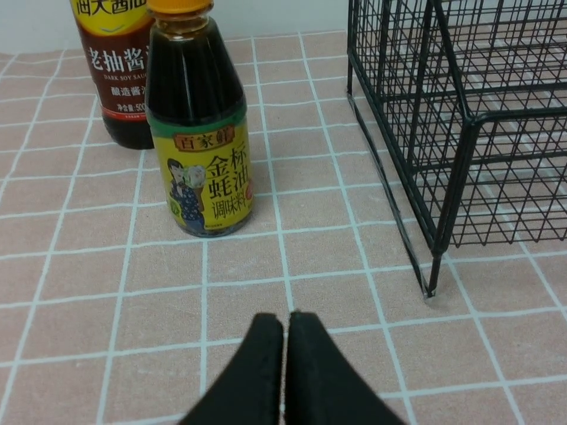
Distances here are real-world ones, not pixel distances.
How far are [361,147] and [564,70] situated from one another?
0.743 feet

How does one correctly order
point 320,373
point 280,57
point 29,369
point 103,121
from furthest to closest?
point 280,57 → point 103,121 → point 29,369 → point 320,373

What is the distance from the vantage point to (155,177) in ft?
1.25

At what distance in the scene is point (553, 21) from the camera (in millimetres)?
561

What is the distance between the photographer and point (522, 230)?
0.33 m

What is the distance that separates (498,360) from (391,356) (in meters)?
0.05

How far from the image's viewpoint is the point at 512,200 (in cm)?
35.2

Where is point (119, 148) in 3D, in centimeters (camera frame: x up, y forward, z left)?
(5.0, 41.2, 12.7)

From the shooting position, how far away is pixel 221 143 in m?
0.29

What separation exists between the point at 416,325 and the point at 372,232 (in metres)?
0.07

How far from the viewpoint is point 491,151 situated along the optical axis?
0.39m

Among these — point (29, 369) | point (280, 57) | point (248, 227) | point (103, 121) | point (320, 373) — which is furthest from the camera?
point (280, 57)

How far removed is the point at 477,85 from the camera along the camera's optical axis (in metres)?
0.47

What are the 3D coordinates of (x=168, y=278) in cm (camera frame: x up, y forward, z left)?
(-3.9, 30.9, 6.7)

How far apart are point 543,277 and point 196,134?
0.685 ft

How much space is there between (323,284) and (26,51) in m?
0.42

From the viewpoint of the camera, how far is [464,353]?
0.27 m

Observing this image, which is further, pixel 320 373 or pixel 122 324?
pixel 122 324

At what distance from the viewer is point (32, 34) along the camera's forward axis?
20.99 inches

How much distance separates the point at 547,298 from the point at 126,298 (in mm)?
231

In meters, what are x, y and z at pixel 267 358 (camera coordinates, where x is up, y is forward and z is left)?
(-0.025, 0.092, 0.003)

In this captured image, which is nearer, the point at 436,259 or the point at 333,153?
the point at 436,259

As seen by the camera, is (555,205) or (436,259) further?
(555,205)
